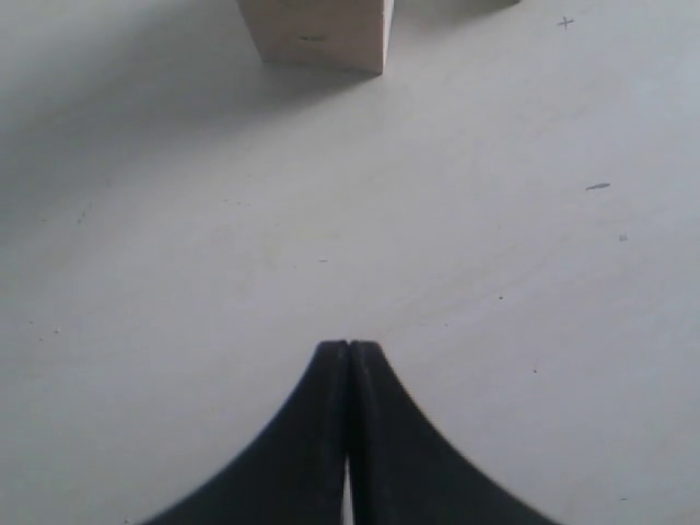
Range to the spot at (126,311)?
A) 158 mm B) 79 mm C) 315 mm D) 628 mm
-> C)
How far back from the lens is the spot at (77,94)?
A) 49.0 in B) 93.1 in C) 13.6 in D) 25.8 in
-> C)
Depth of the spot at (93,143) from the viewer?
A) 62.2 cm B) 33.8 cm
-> B)
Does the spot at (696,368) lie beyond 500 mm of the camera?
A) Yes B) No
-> B)
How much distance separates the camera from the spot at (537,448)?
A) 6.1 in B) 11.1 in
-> B)
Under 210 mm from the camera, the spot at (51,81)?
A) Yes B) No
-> B)
